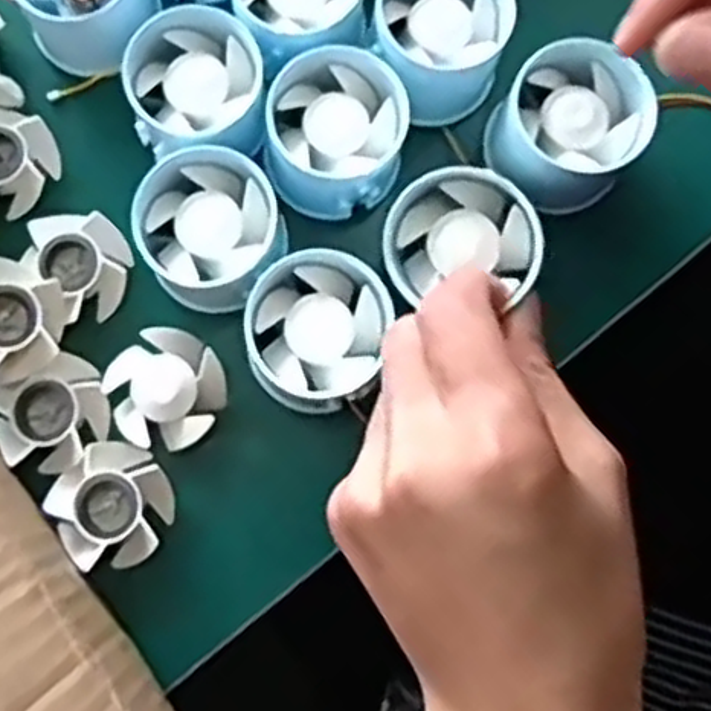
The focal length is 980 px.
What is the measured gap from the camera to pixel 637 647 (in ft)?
0.978

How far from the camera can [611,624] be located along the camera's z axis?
0.291m

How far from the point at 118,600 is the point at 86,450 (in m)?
0.056

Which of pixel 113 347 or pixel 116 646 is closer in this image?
pixel 116 646

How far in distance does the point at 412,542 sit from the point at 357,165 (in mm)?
140

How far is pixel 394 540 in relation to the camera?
288mm

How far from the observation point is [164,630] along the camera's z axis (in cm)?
37.5

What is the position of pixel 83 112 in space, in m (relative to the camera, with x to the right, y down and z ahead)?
(-0.115, -0.103, 0.396)

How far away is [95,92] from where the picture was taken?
398mm

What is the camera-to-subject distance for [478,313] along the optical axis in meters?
0.289

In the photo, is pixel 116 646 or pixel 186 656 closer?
pixel 116 646

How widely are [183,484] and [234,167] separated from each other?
4.83 inches

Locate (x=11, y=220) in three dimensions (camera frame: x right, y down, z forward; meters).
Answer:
(-0.140, -0.055, 0.386)

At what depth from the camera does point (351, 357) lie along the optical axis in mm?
353

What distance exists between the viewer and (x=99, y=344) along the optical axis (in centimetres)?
38.2

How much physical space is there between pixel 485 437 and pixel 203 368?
139 millimetres

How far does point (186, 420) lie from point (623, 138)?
0.628 feet

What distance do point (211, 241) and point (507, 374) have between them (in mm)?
128

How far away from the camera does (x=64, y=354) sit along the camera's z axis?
1.214 feet

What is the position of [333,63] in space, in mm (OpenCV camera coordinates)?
(-9, -110, 358)
